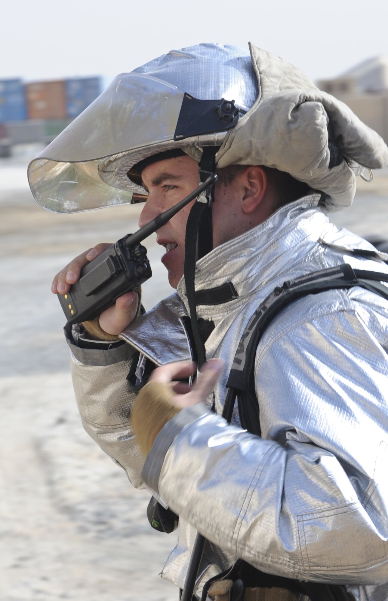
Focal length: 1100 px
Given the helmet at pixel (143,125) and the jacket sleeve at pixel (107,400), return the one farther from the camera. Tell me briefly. the jacket sleeve
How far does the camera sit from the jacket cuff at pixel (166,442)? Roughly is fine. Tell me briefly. Approximately 1.3 meters.
